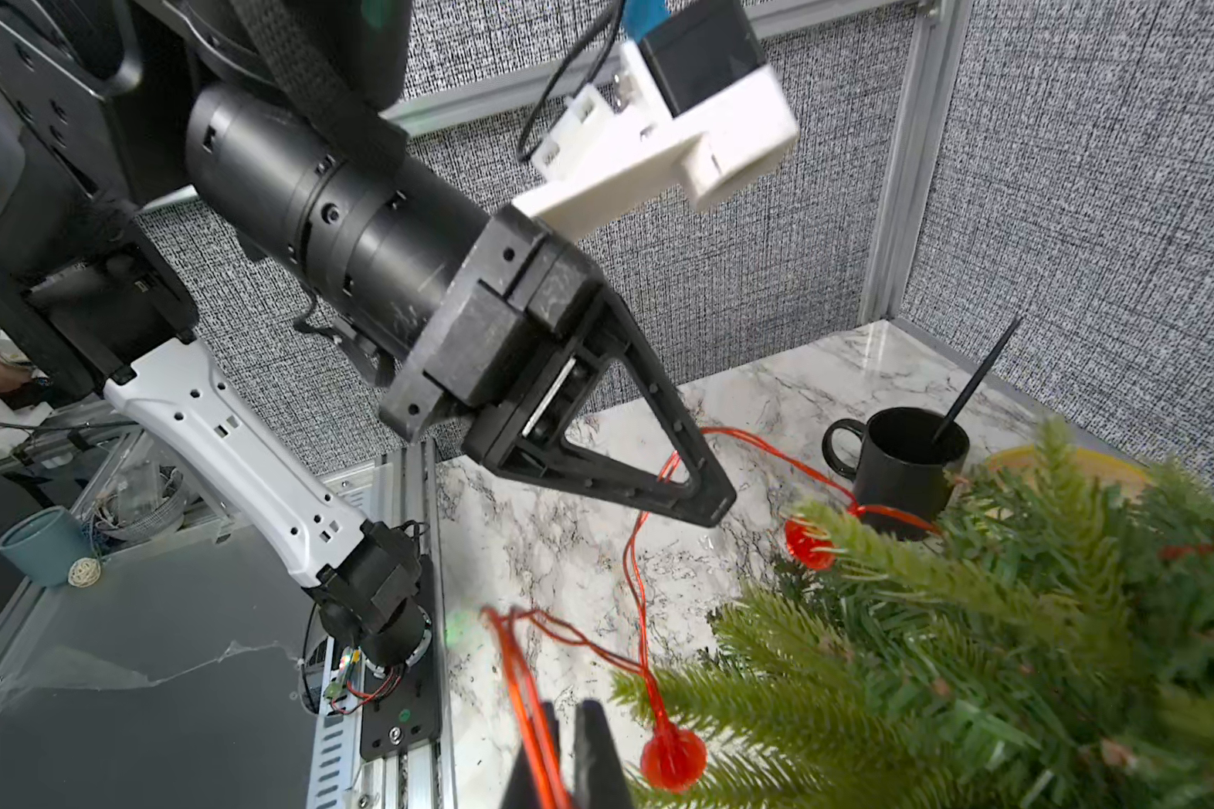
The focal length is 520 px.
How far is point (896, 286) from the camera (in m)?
0.81
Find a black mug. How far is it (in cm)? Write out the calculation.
Pixel: (906, 469)
Edges: (881, 504), (905, 406)
Size in the image = sqrt((905 - 881)^2 + (504 - 406)^2) = 101 px
True size ≈ 9.6 cm
Distance = focal length * true size / size in the image = 520 * 9.6 / 101 = 49.4 cm
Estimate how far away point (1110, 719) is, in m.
0.14
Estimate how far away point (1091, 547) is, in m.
0.14
